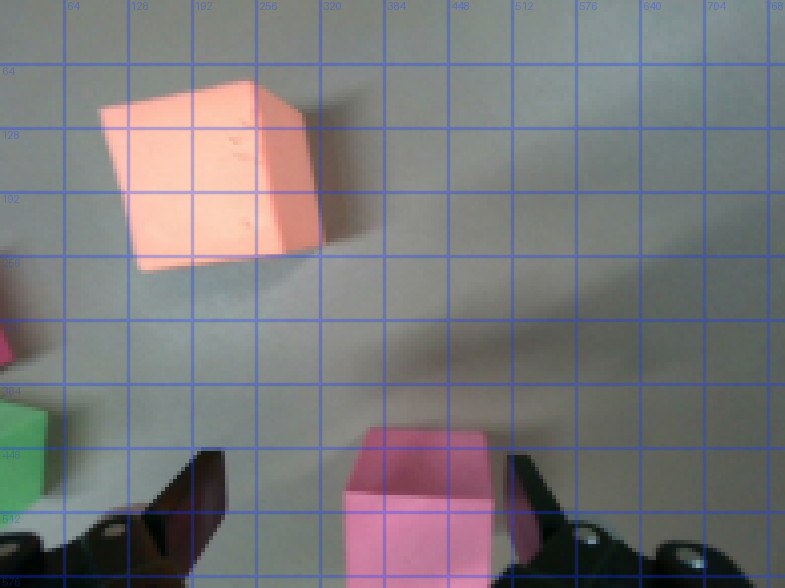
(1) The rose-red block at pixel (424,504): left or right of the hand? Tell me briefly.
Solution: It's right for the rose-red block at pixel (424,504).
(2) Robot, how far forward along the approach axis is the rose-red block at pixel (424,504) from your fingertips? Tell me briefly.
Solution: I'd say 0.022 meters.
